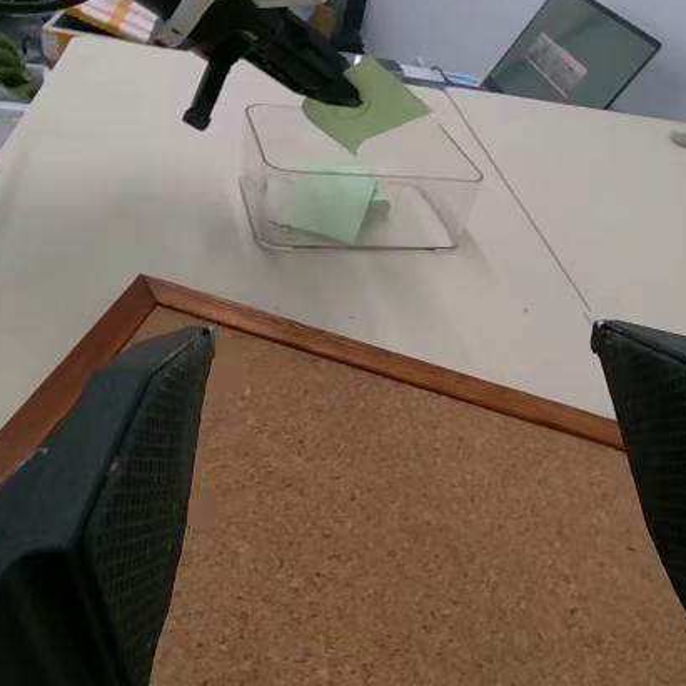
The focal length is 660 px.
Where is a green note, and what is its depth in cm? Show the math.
Location: (391, 105)
Opposite edges: (327, 134), (400, 82)
Span in pixels = √((400 − 327)² + (134 − 82)²) = 90 px
Real span ≈ 5.3 cm
Distance from the camera = focal length × real span / span in pixels = 660 × 5.3 / 90 = 38.9 cm
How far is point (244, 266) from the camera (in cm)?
38.8
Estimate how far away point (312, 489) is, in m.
0.259
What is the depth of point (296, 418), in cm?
28.8
